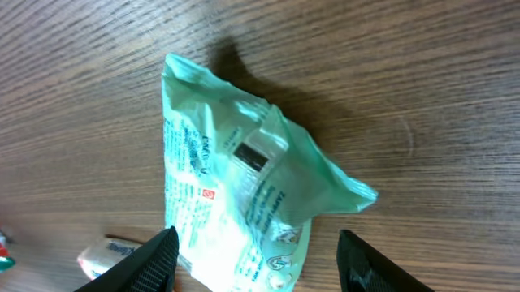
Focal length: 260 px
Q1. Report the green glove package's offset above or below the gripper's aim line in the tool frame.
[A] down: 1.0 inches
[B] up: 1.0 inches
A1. B

